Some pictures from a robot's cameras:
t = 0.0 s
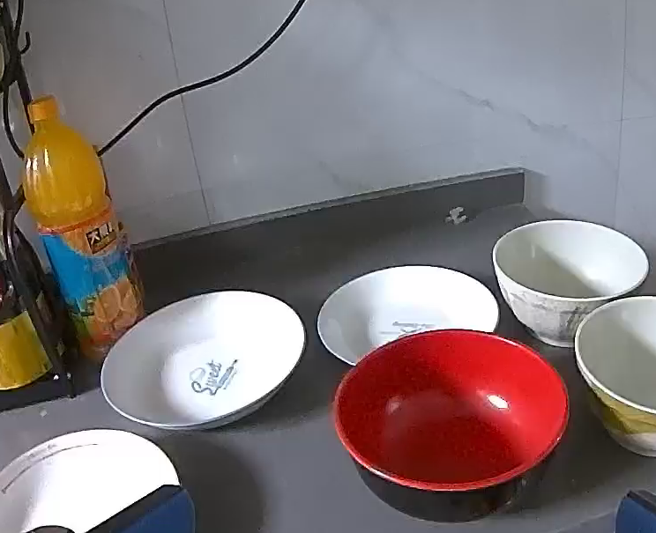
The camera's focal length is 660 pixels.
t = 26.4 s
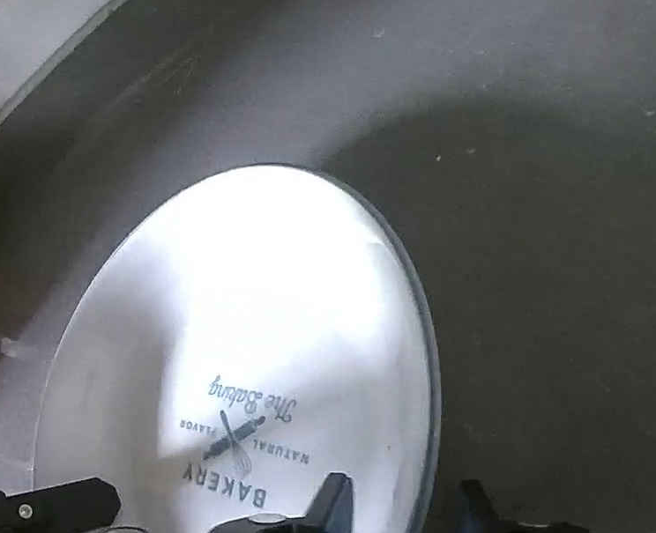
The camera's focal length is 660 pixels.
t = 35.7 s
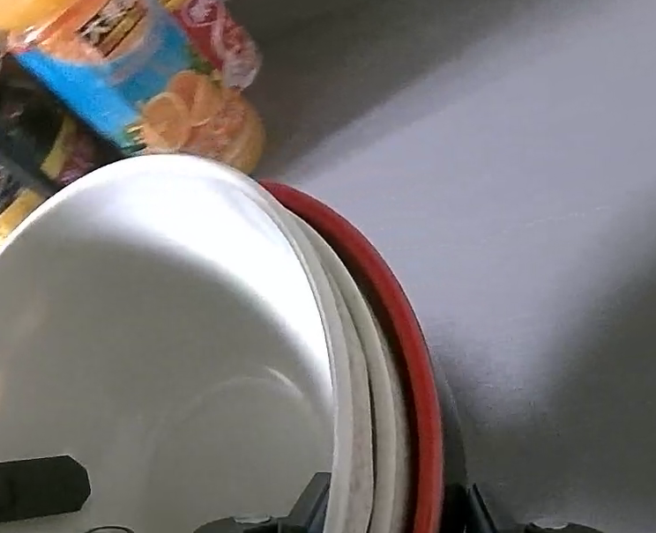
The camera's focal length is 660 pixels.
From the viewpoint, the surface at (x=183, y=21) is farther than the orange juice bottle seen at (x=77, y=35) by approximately 0.11 m.
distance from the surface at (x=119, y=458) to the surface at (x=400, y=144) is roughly 0.24 m
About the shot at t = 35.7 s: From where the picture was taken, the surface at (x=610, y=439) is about 0.23 m away.
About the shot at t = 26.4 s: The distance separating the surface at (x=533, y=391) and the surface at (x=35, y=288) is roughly 0.30 m.
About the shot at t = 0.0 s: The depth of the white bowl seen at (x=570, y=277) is 0.65 m.
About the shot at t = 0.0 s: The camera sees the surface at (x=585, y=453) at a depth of 0.46 m.
